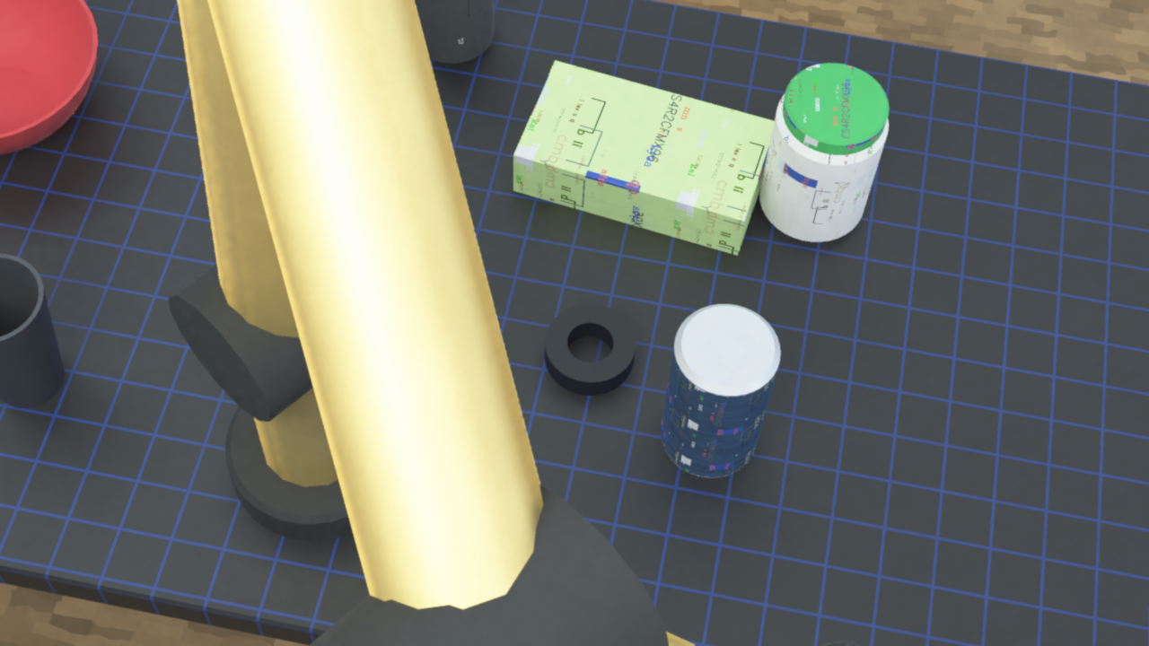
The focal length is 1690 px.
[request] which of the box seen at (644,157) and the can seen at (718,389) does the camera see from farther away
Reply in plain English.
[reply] The more distant is the box.
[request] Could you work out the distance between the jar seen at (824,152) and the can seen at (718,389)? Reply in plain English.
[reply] Best guess: 20.9 cm.
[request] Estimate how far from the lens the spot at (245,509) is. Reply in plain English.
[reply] About 110.3 cm from the camera.
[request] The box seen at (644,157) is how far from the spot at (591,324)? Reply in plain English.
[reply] The distance is about 13.2 cm.
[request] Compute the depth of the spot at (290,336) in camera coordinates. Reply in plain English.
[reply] Roughly 91.6 cm from the viewpoint.
